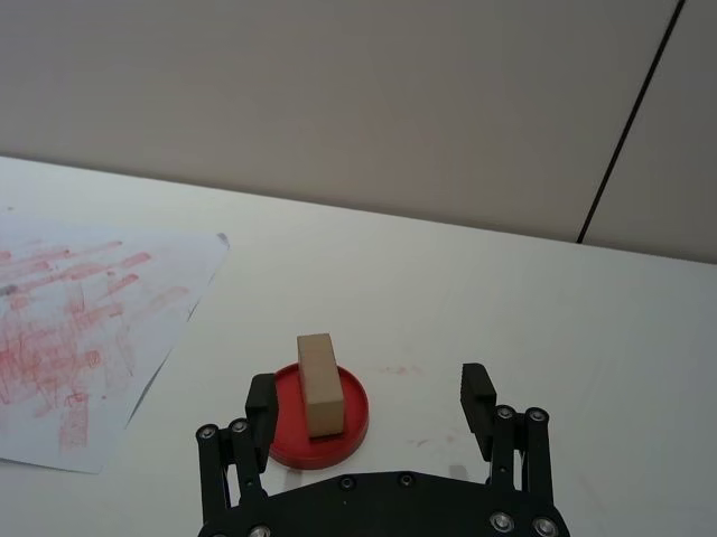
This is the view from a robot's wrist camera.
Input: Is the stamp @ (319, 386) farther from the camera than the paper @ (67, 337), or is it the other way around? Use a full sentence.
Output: For the stamp @ (319, 386) versus the paper @ (67, 337), the deeper object is the paper.
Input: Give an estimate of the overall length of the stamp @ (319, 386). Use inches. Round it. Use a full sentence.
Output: Along its longest axis, the stamp @ (319, 386) measures 2 inches.
